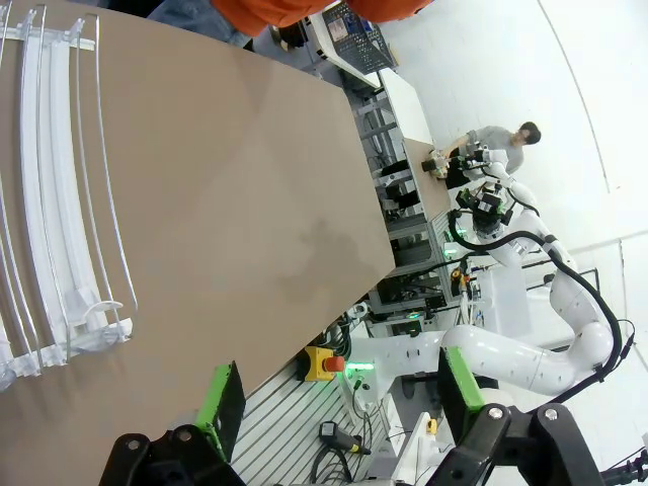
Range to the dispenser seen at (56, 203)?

about 30.0 cm

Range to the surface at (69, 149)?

about 31.9 cm

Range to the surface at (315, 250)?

about 74.6 cm

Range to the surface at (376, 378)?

about 97.0 cm

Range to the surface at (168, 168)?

about 45.2 cm

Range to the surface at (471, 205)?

about 91.2 cm

